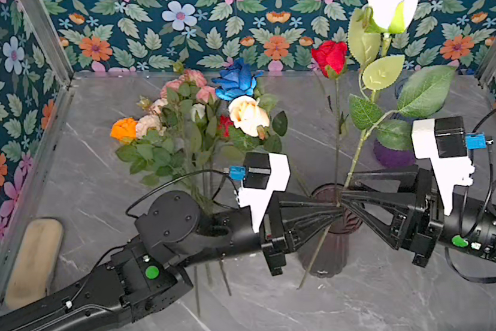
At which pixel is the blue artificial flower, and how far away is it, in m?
(239, 80), 0.611 m
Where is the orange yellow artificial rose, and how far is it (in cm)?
(124, 129), 105.0 cm
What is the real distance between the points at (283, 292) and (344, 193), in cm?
46.9
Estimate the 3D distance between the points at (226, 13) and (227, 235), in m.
0.717
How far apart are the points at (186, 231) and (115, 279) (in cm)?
12.2
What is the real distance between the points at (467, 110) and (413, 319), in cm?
58.3
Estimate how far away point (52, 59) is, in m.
1.185
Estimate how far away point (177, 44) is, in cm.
117.9
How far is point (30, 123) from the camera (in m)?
1.104
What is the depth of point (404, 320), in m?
0.826
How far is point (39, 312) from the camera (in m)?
0.461
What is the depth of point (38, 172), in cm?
107.0
